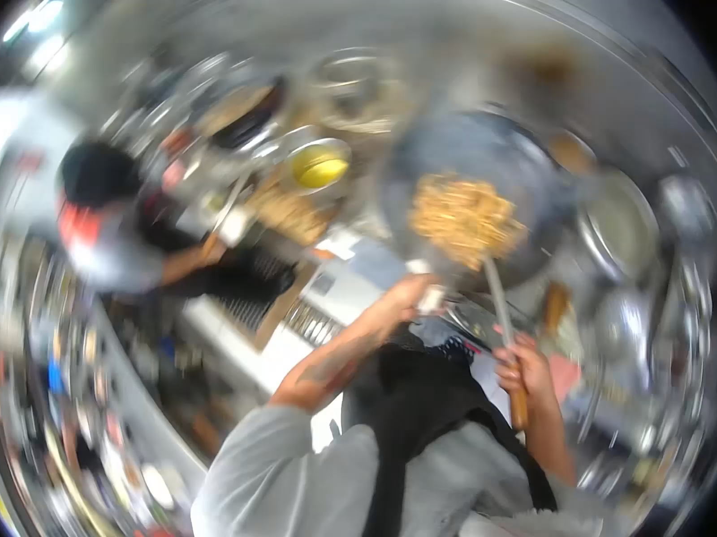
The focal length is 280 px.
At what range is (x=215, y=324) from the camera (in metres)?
1.583

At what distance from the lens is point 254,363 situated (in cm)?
153.4

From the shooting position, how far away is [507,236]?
1.839 ft

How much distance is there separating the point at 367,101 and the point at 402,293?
0.701m

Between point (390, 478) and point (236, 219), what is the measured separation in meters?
0.860

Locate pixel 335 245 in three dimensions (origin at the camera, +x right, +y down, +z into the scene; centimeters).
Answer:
(-6.4, -6.6, 76.8)

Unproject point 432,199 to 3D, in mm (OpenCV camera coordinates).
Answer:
(180, -168, 638)

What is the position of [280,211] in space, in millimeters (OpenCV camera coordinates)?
(-246, -182, 831)

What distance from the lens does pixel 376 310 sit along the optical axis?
1.484ft

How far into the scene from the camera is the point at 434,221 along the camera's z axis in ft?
1.975

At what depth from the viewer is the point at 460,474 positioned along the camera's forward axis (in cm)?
20.5

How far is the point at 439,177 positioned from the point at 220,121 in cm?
87.3

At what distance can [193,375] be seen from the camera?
1219 mm

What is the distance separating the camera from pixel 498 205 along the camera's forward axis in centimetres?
54.7

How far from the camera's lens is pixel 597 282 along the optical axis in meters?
0.581
